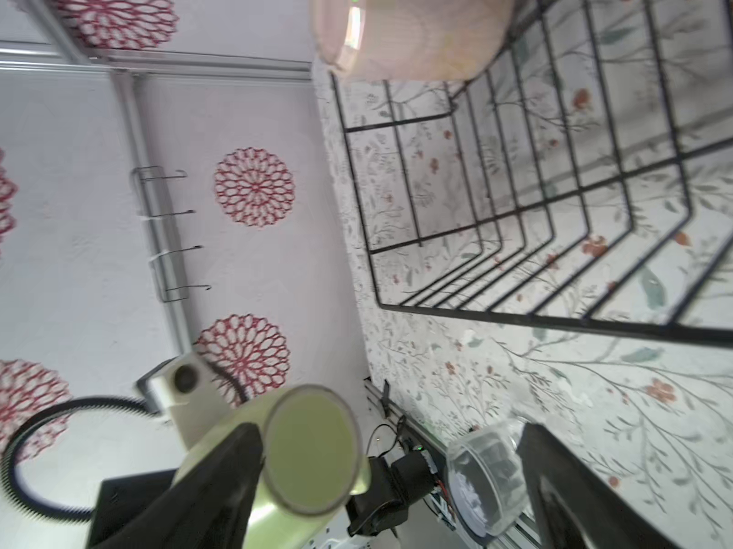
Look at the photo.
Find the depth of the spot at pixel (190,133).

0.682 meters.

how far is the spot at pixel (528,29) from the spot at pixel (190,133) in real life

0.688 meters.

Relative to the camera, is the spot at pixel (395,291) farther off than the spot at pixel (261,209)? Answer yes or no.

No.

